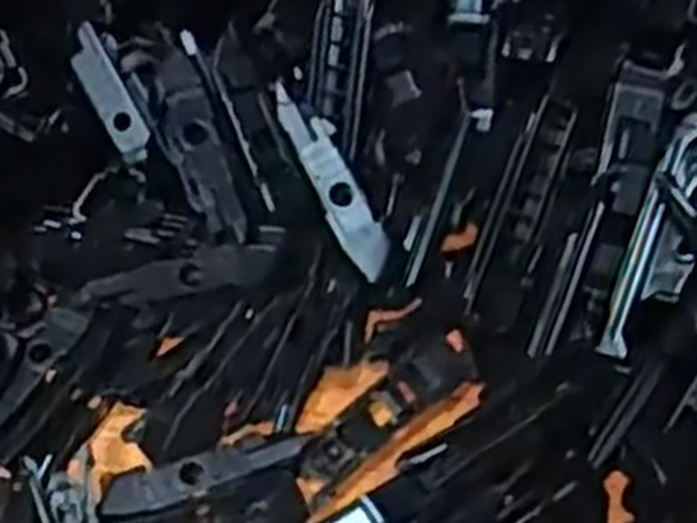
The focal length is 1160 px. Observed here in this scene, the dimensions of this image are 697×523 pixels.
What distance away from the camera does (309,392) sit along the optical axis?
36.9cm

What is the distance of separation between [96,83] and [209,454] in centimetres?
11.7

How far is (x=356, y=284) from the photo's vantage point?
363 millimetres

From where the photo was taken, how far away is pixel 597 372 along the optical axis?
352 millimetres

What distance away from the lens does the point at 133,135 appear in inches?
14.00

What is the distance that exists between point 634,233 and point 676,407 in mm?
54

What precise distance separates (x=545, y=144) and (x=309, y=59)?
0.260 ft

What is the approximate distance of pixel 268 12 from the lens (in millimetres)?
373

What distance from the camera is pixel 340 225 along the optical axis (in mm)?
358

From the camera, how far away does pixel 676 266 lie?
0.358 m

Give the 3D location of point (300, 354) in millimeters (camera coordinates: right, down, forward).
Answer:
(-15, 29, 362)

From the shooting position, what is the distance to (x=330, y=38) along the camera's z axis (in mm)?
377

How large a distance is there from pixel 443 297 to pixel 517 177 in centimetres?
4.6

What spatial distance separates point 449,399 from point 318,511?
0.057 metres

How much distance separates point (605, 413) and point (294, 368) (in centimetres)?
9.7

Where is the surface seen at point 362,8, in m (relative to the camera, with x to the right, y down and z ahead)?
(0.004, -0.077, 0.368)

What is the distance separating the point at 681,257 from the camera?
14.07 inches

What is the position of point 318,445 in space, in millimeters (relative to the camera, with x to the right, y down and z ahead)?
(-9, 57, 358)
